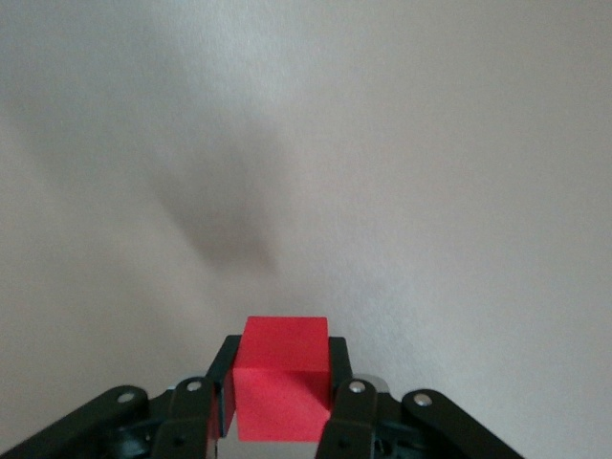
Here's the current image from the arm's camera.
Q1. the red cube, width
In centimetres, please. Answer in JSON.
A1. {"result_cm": 3.4}

